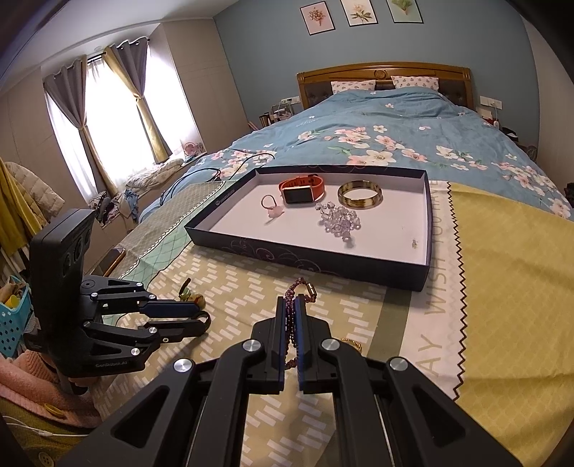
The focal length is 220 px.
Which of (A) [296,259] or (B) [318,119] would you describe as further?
(B) [318,119]

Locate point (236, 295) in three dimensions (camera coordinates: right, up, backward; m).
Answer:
(-0.051, -0.047, -0.213)

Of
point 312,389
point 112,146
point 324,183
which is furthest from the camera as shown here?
point 112,146

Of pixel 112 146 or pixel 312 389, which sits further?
pixel 112 146

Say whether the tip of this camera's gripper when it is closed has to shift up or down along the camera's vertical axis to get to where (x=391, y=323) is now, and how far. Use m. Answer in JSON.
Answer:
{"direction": "down", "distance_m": 0.021}

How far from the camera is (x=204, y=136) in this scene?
2204 millimetres

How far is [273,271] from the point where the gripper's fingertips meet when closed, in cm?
10.0

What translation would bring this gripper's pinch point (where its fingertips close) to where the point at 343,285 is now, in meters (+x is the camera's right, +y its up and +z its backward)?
(0.048, 0.004, -0.062)

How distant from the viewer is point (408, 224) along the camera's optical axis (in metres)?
0.224

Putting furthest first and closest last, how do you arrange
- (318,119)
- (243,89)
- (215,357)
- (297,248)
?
(243,89) → (318,119) → (297,248) → (215,357)

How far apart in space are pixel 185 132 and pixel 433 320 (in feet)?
9.508

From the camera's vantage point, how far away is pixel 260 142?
3.774 ft

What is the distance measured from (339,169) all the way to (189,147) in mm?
2595

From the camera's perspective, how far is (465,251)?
0.173 metres

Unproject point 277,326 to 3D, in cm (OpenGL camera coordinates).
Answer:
(-0.5, -3.4, -9.4)

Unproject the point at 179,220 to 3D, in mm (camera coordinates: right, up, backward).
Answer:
(-209, 56, -388)

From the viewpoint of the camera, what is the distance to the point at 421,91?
3.906 feet

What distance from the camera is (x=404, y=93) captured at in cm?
127.8

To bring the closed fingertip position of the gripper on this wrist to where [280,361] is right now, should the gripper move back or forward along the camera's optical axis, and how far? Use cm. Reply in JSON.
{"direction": "back", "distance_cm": 5.3}

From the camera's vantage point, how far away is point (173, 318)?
0.205 m

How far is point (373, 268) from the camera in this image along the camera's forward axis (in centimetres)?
16.9

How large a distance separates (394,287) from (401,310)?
0.023 meters

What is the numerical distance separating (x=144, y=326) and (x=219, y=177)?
75.7 centimetres

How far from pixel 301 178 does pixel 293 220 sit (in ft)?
0.311

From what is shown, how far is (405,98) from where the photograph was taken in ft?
4.123

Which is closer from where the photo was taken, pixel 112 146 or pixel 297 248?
pixel 297 248

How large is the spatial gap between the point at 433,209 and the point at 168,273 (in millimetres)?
360
